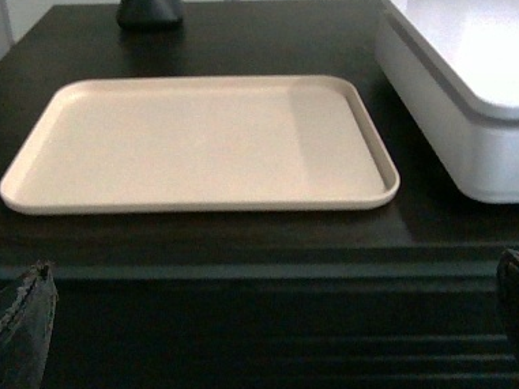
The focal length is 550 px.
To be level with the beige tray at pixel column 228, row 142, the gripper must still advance 0.343 m.
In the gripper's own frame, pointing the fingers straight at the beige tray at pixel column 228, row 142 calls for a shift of 0.004 m left and 0.175 m down.
